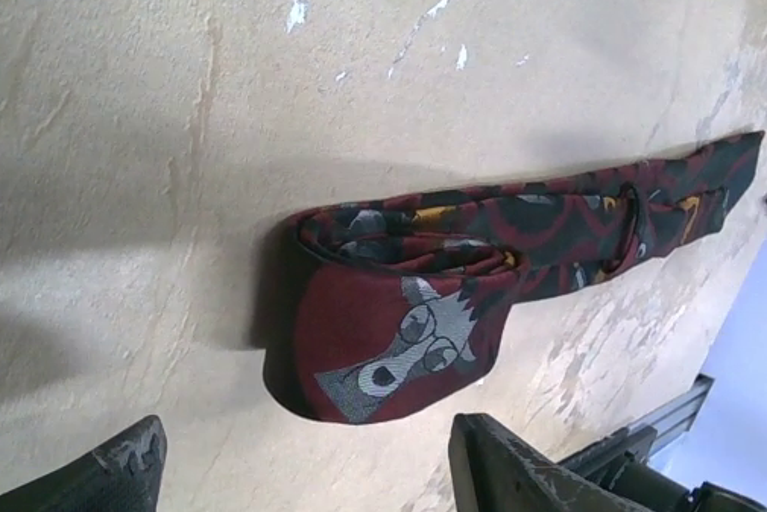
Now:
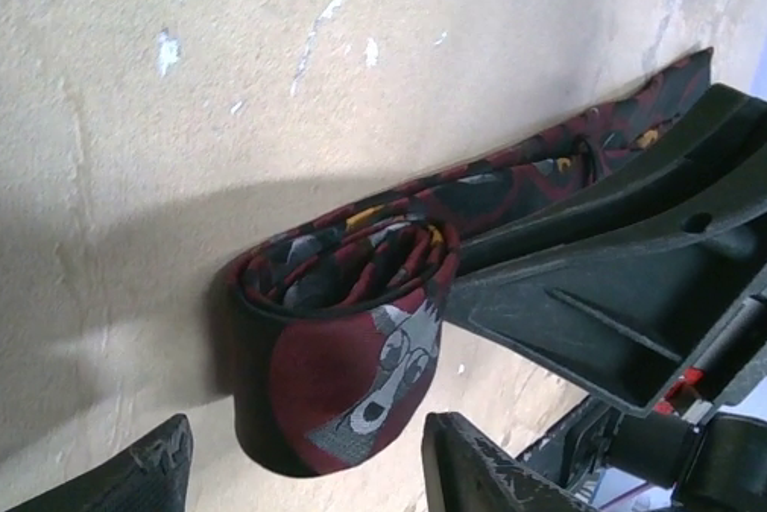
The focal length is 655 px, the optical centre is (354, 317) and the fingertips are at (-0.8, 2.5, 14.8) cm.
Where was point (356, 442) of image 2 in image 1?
[359, 400]
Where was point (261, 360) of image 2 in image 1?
[295, 296]
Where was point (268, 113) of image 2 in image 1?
[365, 88]
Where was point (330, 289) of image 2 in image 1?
[385, 258]
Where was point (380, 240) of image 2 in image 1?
[453, 245]
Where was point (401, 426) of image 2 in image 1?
[414, 408]
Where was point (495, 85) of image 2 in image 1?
[562, 116]
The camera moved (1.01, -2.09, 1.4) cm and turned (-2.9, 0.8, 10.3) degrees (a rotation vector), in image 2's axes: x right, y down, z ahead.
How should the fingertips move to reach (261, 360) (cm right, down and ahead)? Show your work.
In image 1: (295, 296)
Lens distortion: small
Corrected for the turn = (295, 296) rotated by (2.9, -0.8, -10.3) degrees = (280, 275)
Shift in y = 275 - 360 = -85 px
Pixels from centre = 275 - 317 = -42 px
Depth = (focal length * move down - pixels from centre * move ahead) / shift = (655 * (-2.09) - (-42) * 1.4) / (-85) = (-1368.95 - (-58.8)) / (-85) = -1310.15 / (-85) = 15.4 cm
Right of the camera = (x - centre x) * depth / focal length = (261 - 354) * 15.4 / 655 = -2.2 cm
Down from the camera = (y - centre y) * depth / focal length = (360 - 317) * 15.4 / 655 = 1.0 cm
Offset = (right, down, depth) - fingertips = (-2.2, 1.0, 15.4) - (-0.8, 2.5, 14.8) = (-1.4, -1.5, 0.6) cm
Would closing now pinch that exact spot? maybe
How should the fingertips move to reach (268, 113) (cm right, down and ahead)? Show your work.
In image 1: (365, 88)
Lens distortion: small
Corrected for the turn = (365, 88) rotated by (2.9, -0.8, -10.3) degrees = (311, 53)
Shift in y = 53 - 113 = -60 px
Pixels from centre = 53 - 317 = -264 px
Depth = (focal length * move down - pixels from centre * move ahead) / shift = (655 * (-2.09) - (-264) * 1.4) / (-60) = (-1368.95 - (-369.6)) / (-60) = -999.35 / (-60) = 16.7 cm
Right of the camera = (x - centre x) * depth / focal length = (268 - 354) * 16.7 / 655 = -2.2 cm
Down from the camera = (y - centre y) * depth / focal length = (113 - 317) * 16.7 / 655 = -5.2 cm
Offset = (right, down, depth) - fingertips = (-2.2, -5.2, 16.7) - (-0.8, 2.5, 14.8) = (-1.4, -7.7, 1.9) cm
Would closing now pinch that exact spot? no
